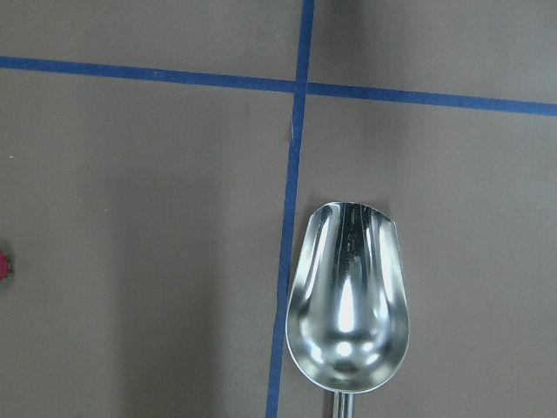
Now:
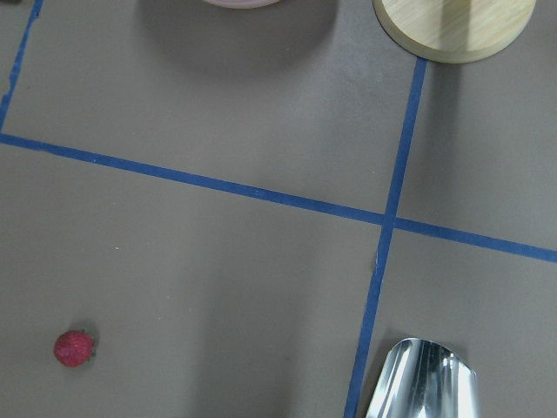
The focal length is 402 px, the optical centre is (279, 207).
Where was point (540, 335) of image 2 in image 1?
[457, 181]
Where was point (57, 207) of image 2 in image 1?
out of view
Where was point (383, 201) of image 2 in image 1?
[292, 66]
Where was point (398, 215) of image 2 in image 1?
[309, 80]
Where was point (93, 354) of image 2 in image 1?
[11, 271]
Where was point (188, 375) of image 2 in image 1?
[116, 275]
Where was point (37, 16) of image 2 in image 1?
out of view
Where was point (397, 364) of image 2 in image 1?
[319, 231]
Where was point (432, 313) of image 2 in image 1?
[353, 176]
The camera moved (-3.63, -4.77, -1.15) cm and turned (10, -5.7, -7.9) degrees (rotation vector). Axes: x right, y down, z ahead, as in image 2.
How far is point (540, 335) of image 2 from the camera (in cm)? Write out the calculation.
Match in image 1: (457, 181)
Lens distortion: small
With the camera's turn undone = (457, 181) rotated by (-10, 5.7, 7.9) degrees = (506, 281)
Parallax in y = 281 − 335 = -54 px
Pixels from centre = 281 − 207 = 74 px
Depth = (focal length × move down − pixels from centre × move ahead) ÷ parallax = (402 × (-4.77) − 74 × (-1.15)) ÷ (-54) = (-1917.54 − (-85.1)) ÷ (-54) = -1832.44 ÷ (-54) = 33.9 cm
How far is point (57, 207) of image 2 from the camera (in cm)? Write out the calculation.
Match in image 1: out of view, so can't triangulate
Depth by eye ≈ 39.0 cm
